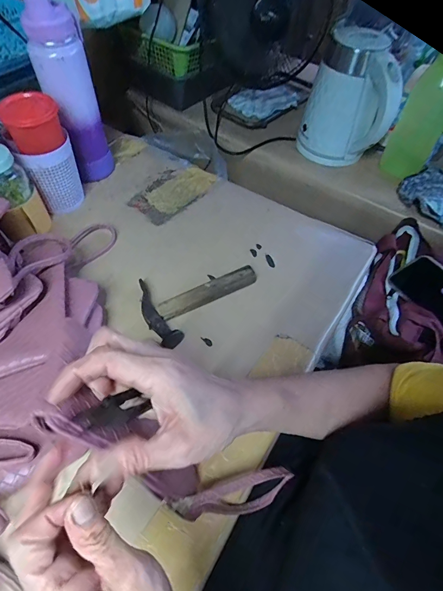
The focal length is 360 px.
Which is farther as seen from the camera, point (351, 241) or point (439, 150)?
point (439, 150)

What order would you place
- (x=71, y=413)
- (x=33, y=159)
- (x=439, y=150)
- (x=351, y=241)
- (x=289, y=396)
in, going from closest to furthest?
(x=71, y=413)
(x=289, y=396)
(x=33, y=159)
(x=351, y=241)
(x=439, y=150)

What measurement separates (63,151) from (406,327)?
573 mm

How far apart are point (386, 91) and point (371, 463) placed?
615 mm

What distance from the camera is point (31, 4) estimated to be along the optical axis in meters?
0.48

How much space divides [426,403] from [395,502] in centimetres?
10.4

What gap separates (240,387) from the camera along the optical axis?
290 millimetres

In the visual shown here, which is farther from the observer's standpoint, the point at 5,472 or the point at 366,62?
the point at 366,62

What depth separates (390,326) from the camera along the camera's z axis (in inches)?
18.99

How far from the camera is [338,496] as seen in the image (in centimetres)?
23.7

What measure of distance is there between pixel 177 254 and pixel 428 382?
394 mm

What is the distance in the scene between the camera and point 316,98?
0.71 metres

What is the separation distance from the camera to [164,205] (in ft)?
2.10

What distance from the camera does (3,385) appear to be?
0.37 m

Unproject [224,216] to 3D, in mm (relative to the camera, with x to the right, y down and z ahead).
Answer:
(5, -141, 635)

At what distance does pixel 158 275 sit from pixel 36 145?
0.26 meters

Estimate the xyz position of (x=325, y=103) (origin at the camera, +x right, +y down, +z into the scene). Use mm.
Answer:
(206, -380, 703)

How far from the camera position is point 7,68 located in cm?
55.7

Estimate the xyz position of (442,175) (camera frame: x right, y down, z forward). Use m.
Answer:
(0.447, -0.242, 0.720)

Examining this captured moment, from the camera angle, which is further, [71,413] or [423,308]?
[423,308]

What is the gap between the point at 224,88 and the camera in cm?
87.1

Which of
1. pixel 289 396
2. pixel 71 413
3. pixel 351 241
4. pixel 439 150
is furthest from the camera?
pixel 439 150

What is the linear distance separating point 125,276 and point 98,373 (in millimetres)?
343
